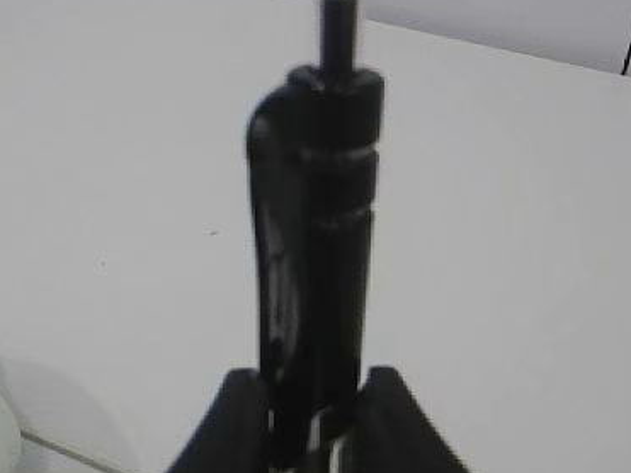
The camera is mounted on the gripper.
For the spot at 386,79 and the spot at 511,337, which is farther from the camera? spot at 386,79
Range to the spot at 597,293 in millimeters? A rough figure will do. 456
Camera distance of the spot at 162,87 in millimeters? A rough figure will do. 633
